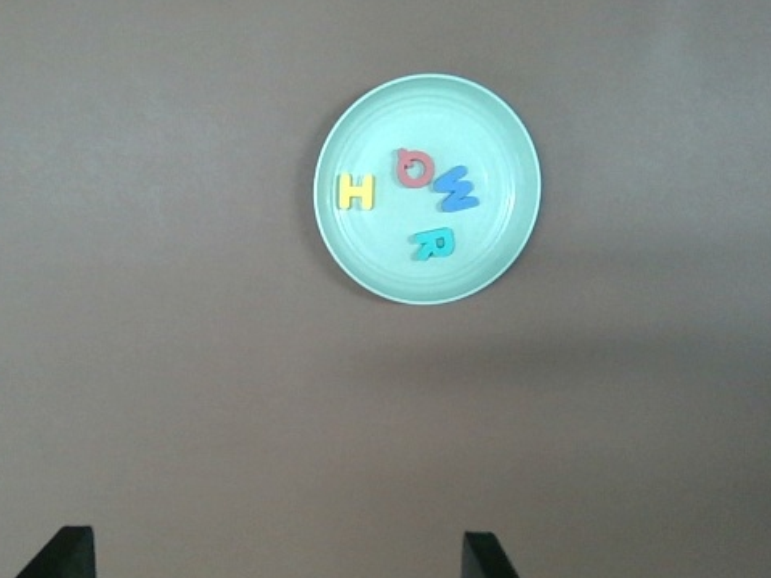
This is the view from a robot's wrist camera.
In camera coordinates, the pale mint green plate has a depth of 55.4 cm.
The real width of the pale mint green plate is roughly 19.8 cm.
